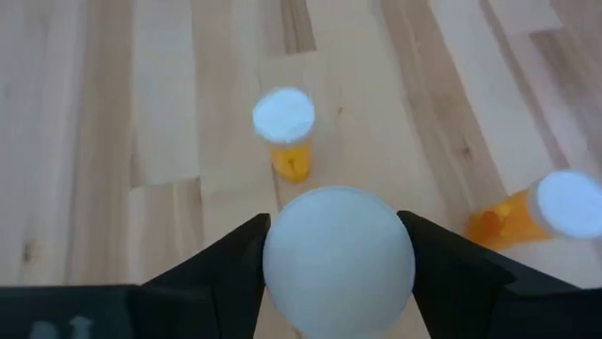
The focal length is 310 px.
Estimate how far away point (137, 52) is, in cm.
21.9
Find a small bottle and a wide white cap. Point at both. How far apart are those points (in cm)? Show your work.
Small bottle: at (283, 111), depth ≈ 12.8 cm
Wide white cap: at (340, 267), depth ≈ 8.5 cm
Gap across the image ≈ 5.6 cm
Depth gap = 12.8 - 8.5 = 4.3 cm
Distance = √(gap across the image² + depth gap²) = √(5.6² + 4.3²) = 7.1 cm
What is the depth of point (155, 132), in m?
0.20
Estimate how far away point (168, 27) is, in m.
0.23
